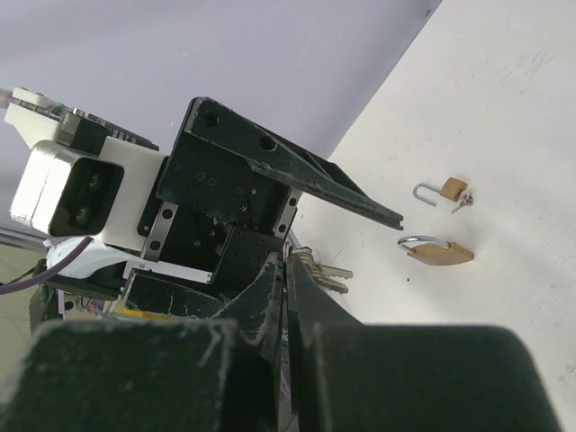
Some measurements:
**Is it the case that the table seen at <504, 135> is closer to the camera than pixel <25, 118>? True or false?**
False.

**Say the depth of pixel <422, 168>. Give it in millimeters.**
Approximately 563 millimetres.

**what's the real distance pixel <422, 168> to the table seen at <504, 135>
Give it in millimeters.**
Approximately 124 millimetres.

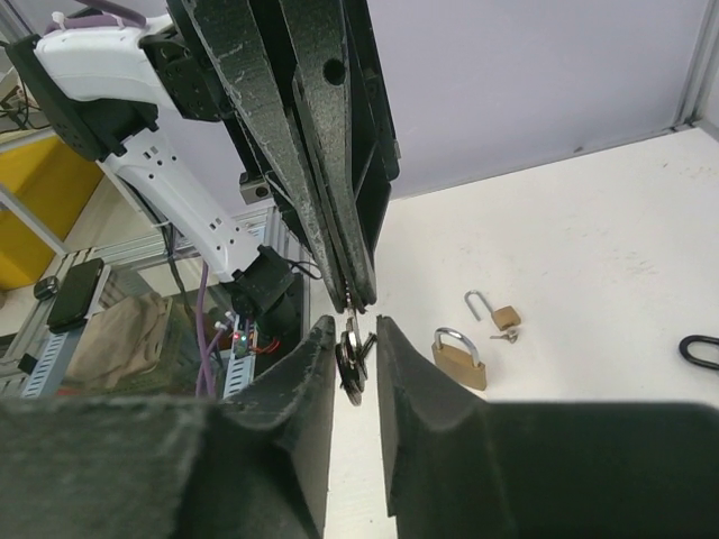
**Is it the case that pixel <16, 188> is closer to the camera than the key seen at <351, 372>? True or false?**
False.

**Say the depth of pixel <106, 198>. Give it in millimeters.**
Approximately 2774 millimetres.

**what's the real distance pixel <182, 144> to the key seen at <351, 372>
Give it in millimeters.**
Approximately 775 millimetres.

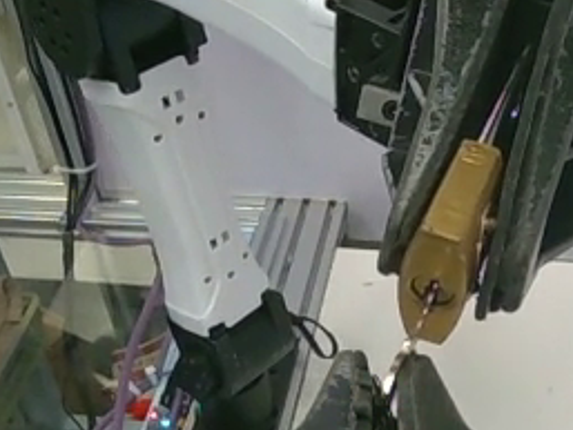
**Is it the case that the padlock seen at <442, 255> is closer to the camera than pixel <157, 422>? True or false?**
True.

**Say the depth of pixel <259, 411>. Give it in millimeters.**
Approximately 711 millimetres.

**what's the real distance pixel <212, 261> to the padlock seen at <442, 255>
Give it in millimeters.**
Approximately 463 millimetres.

